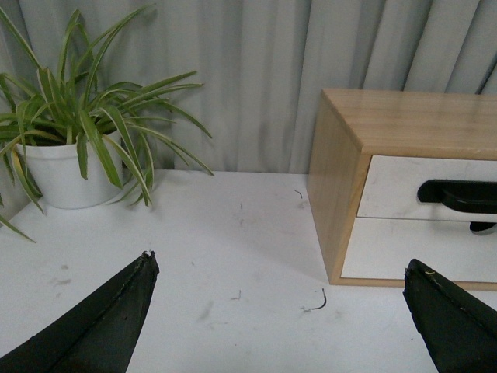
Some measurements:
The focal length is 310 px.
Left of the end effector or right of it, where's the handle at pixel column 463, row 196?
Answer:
Right
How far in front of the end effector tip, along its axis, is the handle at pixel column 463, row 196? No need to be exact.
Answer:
8 inches
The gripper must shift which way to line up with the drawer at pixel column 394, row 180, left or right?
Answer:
Right
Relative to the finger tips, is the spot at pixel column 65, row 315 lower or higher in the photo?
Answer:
Lower
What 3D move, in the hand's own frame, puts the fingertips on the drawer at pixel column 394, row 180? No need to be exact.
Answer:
Right by 6 inches, down by 4 inches and forward by 9 inches
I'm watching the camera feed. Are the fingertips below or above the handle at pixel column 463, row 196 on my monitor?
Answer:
Below
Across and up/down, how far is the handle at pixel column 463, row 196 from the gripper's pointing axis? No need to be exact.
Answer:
Right by 9 inches and down by 4 inches
